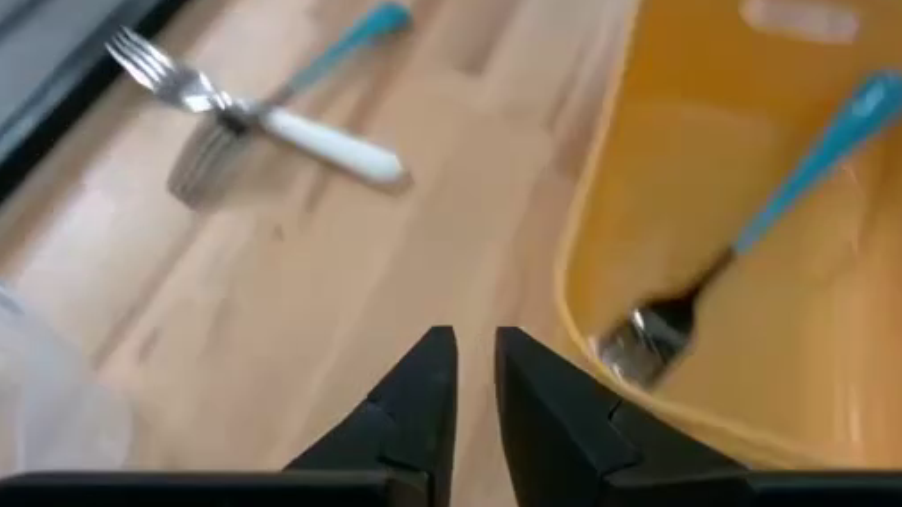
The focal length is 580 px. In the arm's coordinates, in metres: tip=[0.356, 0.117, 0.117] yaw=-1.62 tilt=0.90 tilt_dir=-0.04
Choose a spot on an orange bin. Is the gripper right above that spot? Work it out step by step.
Orange bin: pixel (835, 374)
Spot straight below the gripper: (461, 479)
Gap right in the image ≈ 0.154 m
Gap up in the image ≈ 0.040 m
Image right, in the arm's axes = (cos(yaw), sin(yaw)) = (cos(-1.62), sin(-1.62)) = (-0.049, -0.999)
Image up, in the arm's axes = (-sin(yaw), cos(yaw)) = (0.999, -0.049)
Move = gap right × image right + gap up × image up = 0.154 × (-0.049, -0.999) + 0.040 × (0.999, -0.049) = (0.032, -0.156) m
Goal = tip + move = (0.356, 0.117) + (0.032, -0.156) = (0.388, -0.039) m
Length of the move = √(0.032² + (-0.156)²) = 0.159 m
Lined up (within 0.02 m)? 0.159 ≥ 0.02, so no
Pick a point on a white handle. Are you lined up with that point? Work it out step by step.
White handle: pixel (330, 143)
Spot straight below the gripper: (461, 479)
Gap right in the image ≈ -0.060 m
Gap up in the image ≈ 0.155 m
Image right, in the arm's axes = (cos(yaw), sin(yaw)) = (cos(-1.62), sin(-1.62)) = (-0.049, -0.999)
Image up, in the arm's axes = (-sin(yaw), cos(yaw)) = (0.999, -0.049)
Move = gap right × image right + gap up × image up = -0.060 × (-0.049, -0.999) + 0.155 × (0.999, -0.049) = (0.158, 0.052) m
Goal = tip + move = (0.356, 0.117) + (0.158, 0.052) = (0.514, 0.169) m
Length of the move = √(0.158² + 0.052²) = 0.166 m
Lined up (within 0.02 m)? 0.166 ≥ 0.02, so no
